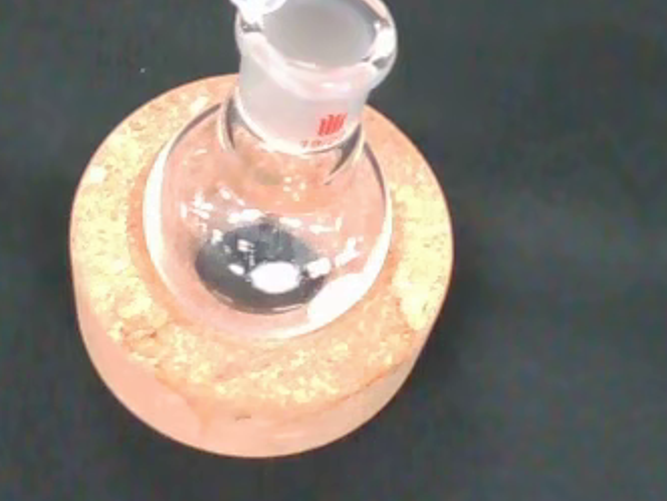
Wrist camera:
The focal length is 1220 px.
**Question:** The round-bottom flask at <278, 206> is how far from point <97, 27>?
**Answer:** 10.0 cm.

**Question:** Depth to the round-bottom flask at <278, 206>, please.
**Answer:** 23.0 cm.

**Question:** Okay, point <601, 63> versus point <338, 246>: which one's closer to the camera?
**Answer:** Point <338, 246>.

